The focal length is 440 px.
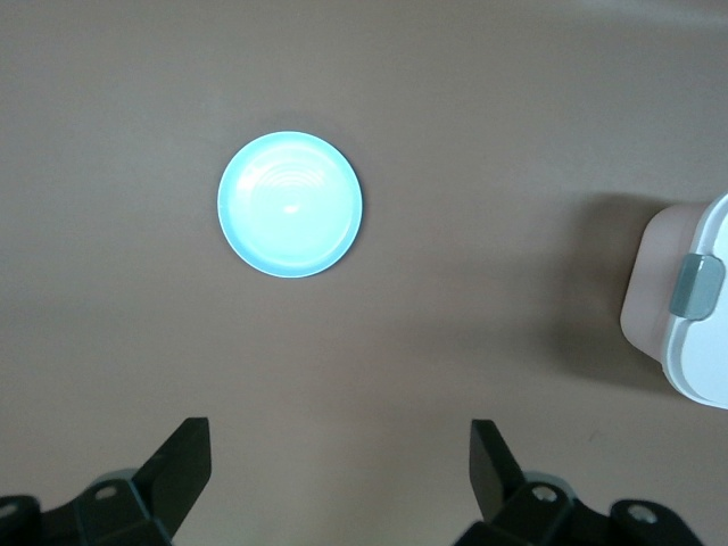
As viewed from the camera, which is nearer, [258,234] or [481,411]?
[258,234]

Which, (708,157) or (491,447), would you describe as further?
(708,157)

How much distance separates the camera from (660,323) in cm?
48.4

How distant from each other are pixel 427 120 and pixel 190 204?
0.328 meters

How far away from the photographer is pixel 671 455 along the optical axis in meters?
0.626

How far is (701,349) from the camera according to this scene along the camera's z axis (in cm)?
44.5

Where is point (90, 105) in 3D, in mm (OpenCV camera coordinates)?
(-358, -223, 564)

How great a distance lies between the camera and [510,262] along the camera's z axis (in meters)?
0.588

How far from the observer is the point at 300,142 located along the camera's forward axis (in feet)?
1.826

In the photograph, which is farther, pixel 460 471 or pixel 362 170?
pixel 460 471

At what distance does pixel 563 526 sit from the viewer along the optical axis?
9.5 cm

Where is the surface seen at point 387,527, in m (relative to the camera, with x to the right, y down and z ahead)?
(0.029, 0.370, 0.649)

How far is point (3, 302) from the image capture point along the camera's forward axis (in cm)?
60.4

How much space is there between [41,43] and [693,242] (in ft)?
2.607

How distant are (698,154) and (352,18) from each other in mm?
477

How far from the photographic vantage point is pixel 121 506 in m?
0.100

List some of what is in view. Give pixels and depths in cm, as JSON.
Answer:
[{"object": "light-blue plate", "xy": [289, 205], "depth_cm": 57.1}, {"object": "handle", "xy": [696, 309], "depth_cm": 43.6}]

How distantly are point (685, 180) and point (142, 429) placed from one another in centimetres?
81.7
